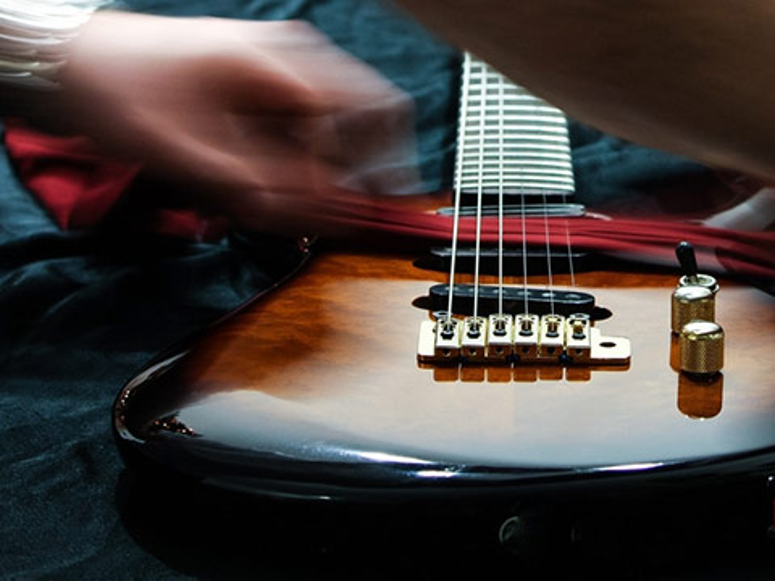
distance camera the guitar neck
(Unit: centimeters) Leave out the unit.
Answer: 95.5
Can I get the width of the guitar neck? (Unit: centimeters) Leave out the unit.
Answer: 6.7
Roughly how long would you say the gold bridge is? (Unit: centimeters) Leave out the unit.
Answer: 8.3
I'd like to know which is nearer the camera: the electric guitar or the guitar string located at 459,186.
Answer: electric guitar
In this picture, how far from the camera is the gold bridge? (Unit: centimeters) Leave out the unit.
Answer: 68.5
